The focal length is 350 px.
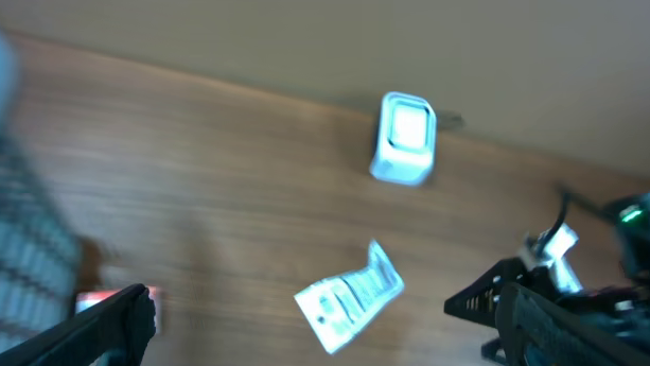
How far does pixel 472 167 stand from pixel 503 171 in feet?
0.22

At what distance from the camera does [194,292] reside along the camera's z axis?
1.414ft

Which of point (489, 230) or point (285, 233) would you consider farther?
point (489, 230)

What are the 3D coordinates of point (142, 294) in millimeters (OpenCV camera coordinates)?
(-48, 30, 91)

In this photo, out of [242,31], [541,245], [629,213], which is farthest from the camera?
[242,31]

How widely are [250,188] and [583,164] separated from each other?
68.9 centimetres

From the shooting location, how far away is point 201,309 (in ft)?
1.39

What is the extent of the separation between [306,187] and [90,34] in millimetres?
428

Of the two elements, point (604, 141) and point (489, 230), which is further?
point (604, 141)

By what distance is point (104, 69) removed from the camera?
1.856 feet

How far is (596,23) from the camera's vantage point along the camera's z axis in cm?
47.4

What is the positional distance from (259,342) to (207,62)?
45.0 cm

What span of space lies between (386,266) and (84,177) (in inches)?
17.29

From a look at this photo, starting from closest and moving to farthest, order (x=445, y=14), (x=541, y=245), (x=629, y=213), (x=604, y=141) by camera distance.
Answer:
(x=629, y=213), (x=541, y=245), (x=445, y=14), (x=604, y=141)

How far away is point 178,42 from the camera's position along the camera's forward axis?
556mm

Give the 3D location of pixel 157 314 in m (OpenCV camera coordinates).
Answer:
(-0.200, 0.157, 0.410)

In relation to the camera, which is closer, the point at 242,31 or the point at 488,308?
the point at 488,308

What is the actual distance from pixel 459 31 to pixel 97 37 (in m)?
0.57

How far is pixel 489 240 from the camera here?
0.57 meters

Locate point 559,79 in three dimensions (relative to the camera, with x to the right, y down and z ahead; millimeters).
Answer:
(385, -171, 556)

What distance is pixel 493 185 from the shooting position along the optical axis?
24.87 inches

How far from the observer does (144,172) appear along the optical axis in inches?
19.43

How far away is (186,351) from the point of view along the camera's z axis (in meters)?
0.40
